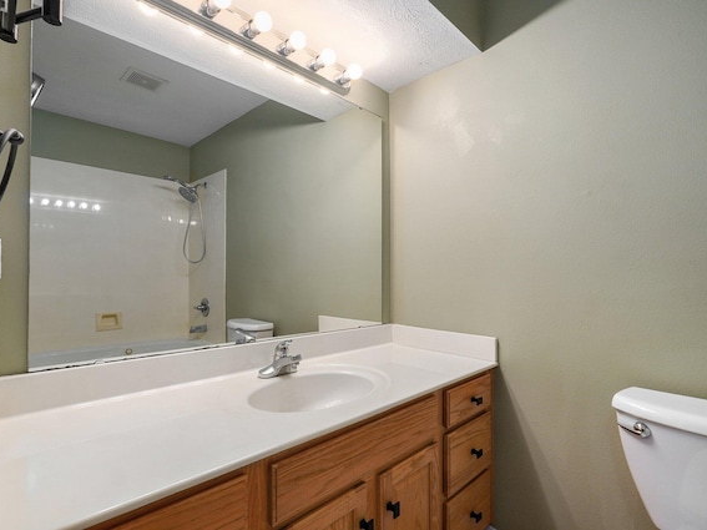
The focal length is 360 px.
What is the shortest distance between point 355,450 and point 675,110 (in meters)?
1.35

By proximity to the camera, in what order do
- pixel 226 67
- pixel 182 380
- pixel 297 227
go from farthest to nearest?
pixel 297 227, pixel 226 67, pixel 182 380

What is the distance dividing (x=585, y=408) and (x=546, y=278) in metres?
0.46

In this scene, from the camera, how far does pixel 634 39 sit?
1.16m

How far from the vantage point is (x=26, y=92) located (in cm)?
93

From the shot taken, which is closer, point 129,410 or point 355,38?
point 129,410

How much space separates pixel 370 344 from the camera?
1720 millimetres

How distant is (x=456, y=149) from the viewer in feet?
5.21

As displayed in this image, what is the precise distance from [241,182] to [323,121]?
0.55 metres

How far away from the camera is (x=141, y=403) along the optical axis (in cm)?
97

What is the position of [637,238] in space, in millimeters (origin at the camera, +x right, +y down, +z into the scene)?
(898, -83, 1145)

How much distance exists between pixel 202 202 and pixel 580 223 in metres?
1.33

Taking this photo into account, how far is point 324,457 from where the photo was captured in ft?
2.76

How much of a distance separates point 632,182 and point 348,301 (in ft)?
3.84

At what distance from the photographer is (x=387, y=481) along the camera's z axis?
990mm

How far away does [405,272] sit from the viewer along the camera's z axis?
1.79m

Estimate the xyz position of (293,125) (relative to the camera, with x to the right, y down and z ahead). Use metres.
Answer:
(-0.26, -0.61, 1.57)

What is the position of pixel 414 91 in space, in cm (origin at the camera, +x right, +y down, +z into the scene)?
(30, -85, 176)

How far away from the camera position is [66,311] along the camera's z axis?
996 mm

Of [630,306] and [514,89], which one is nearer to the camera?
[630,306]

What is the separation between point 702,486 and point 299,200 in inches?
61.1

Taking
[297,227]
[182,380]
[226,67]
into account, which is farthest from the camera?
[297,227]
